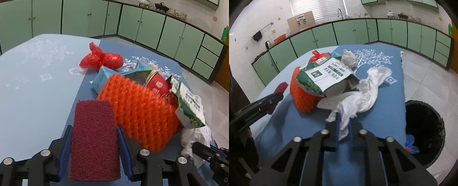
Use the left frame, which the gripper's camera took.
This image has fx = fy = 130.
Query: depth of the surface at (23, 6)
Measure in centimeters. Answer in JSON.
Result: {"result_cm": 93}
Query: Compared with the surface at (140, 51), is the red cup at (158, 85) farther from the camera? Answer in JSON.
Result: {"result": false}
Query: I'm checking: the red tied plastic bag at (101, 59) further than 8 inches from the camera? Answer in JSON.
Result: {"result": true}
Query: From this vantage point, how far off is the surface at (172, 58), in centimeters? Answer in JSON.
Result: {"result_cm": 210}
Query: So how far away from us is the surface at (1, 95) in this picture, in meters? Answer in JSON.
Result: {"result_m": 0.17}
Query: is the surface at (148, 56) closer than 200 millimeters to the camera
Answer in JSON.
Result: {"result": false}
